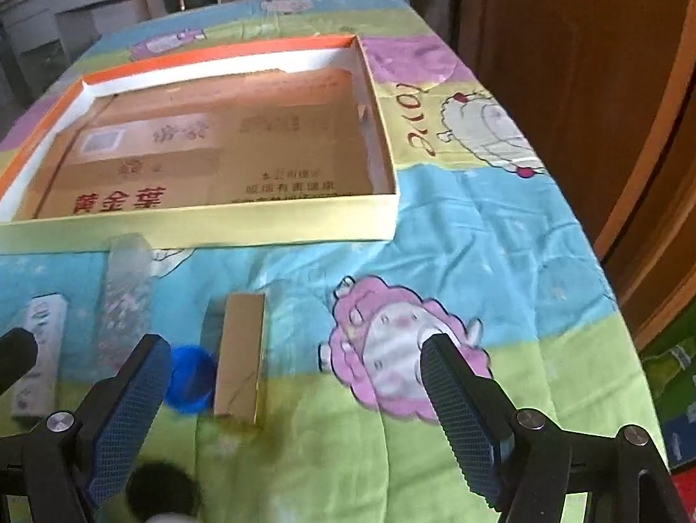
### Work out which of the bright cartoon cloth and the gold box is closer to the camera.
gold box

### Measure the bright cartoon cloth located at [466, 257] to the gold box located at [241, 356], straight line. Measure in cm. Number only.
13

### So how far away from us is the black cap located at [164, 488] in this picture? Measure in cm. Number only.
13

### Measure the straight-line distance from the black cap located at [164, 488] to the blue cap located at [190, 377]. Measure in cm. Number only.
5

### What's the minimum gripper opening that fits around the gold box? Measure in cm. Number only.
2

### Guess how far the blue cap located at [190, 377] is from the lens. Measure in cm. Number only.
17

